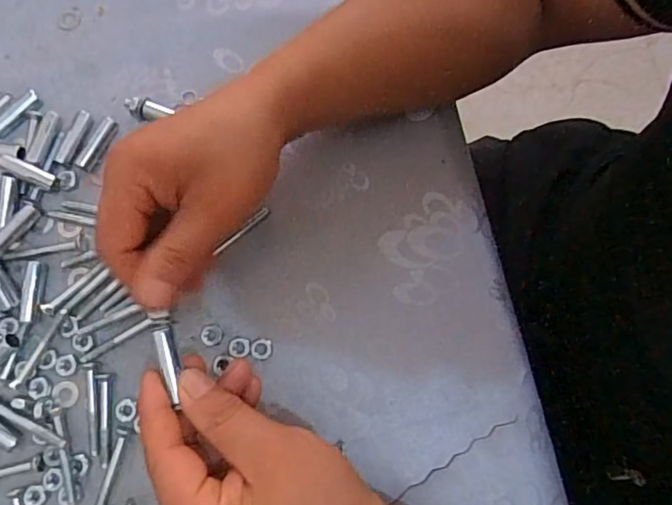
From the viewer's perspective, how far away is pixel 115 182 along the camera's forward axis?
262 mm

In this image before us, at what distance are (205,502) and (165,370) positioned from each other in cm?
6.9

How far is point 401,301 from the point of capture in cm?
35.5

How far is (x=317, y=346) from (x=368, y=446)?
0.224 ft

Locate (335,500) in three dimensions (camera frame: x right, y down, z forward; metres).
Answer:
(0.000, 0.113, 0.248)

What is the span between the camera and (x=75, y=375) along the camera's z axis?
1.125ft

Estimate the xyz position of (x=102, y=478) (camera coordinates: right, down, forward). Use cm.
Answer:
(-14.2, 13.7, 33.0)

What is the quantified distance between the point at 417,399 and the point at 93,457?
203mm

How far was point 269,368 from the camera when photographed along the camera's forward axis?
1.124ft

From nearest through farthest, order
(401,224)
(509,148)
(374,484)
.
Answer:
1. (374,484)
2. (401,224)
3. (509,148)

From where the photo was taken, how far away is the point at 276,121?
0.29 m

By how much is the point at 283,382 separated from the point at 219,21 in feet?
0.85

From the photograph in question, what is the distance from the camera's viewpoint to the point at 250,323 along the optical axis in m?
0.35

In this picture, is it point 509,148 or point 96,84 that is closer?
point 96,84

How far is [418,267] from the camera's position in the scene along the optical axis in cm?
35.8

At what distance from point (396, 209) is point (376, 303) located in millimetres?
65

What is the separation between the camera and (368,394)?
1.119 feet

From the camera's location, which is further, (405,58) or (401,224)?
(401,224)

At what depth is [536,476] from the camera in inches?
13.09

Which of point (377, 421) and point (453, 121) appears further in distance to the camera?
point (453, 121)

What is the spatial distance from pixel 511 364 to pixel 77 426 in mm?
274

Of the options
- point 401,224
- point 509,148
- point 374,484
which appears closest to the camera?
point 374,484

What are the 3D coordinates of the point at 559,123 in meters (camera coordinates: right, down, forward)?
(0.251, -0.144, 0.609)
